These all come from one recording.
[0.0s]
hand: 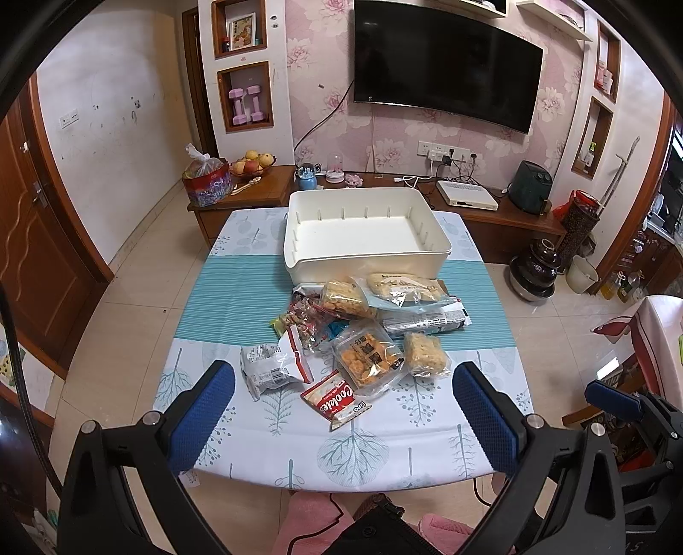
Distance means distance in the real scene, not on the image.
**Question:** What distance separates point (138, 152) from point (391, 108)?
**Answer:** 83.5 in

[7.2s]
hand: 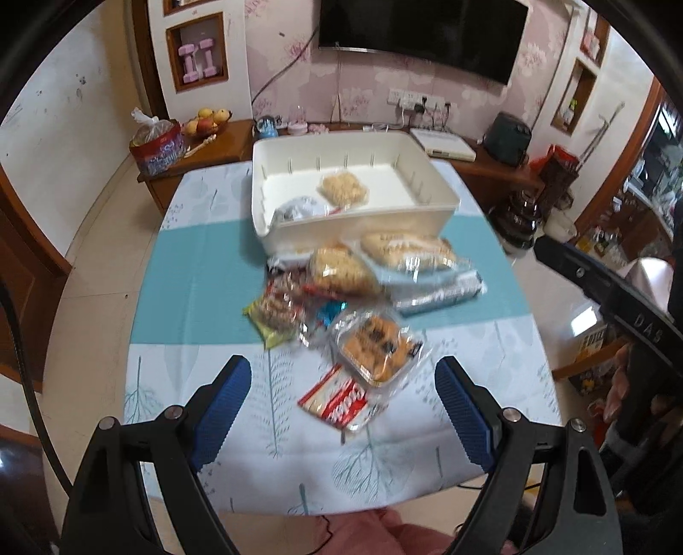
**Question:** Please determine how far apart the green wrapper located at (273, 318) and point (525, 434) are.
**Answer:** 11.9 in

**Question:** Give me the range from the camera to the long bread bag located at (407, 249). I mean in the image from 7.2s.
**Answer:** 12.8 in

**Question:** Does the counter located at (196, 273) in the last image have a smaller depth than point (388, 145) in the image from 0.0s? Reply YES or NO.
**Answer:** YES

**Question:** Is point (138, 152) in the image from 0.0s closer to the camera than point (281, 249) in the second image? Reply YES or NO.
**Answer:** NO

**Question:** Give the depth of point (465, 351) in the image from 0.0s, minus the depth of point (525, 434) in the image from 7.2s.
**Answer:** 14.1 in

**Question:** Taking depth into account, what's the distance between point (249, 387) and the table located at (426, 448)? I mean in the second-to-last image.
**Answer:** 11.4 in

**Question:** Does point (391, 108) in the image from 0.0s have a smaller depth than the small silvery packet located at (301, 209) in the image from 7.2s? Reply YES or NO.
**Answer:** NO

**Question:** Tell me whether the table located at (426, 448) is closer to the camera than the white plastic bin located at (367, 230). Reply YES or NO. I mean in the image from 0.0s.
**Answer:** YES

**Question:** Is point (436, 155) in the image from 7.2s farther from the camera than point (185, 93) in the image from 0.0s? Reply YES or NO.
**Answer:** NO

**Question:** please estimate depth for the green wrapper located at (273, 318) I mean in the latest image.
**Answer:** 12.8 in

